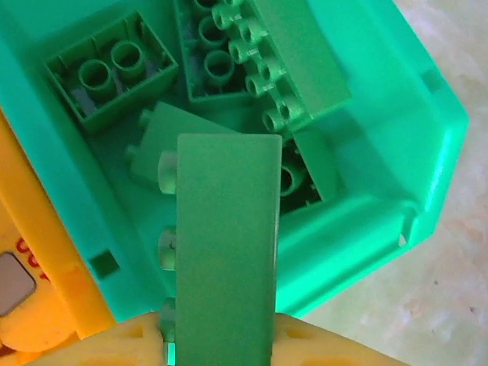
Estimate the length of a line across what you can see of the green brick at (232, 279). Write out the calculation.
Actual size ≈ 1.8 cm
Edges: (176, 278), (275, 281)
Size in the image = √((275 - 176)² + (281 - 278)²) = 99 px
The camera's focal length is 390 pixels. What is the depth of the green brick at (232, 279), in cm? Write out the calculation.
Distance from the camera = focal length × actual size / size in the image = 390 × 1.8 / 99 = 7.1 cm
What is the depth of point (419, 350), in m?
0.190
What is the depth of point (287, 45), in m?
0.140
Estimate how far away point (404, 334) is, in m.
0.191
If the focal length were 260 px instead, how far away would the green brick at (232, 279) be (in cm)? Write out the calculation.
Distance from the camera = focal length × actual size / size in the image = 260 × 1.8 / 99 = 4.7 cm
